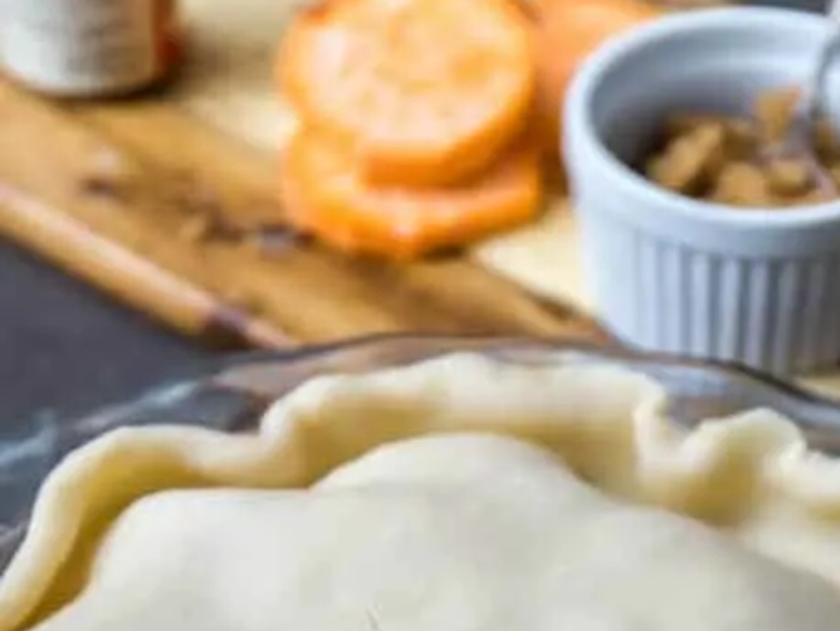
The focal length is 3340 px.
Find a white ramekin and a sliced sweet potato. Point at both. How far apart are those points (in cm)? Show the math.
White ramekin: pixel (732, 248), depth ≈ 71.2 cm
Sliced sweet potato: pixel (400, 211), depth ≈ 76.6 cm
Gap across the image ≈ 7.6 cm
Depth gap = 76.6 − 71.2 = 5.4 cm
Straight-line distance = √(gap across the image² + depth gap²) = √(7.6² + 5.4²) = 9.3 cm
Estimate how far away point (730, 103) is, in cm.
76.3
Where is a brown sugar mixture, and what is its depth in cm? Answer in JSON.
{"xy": [754, 158], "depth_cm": 74.4}
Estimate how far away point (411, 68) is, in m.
0.787
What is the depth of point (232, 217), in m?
0.777
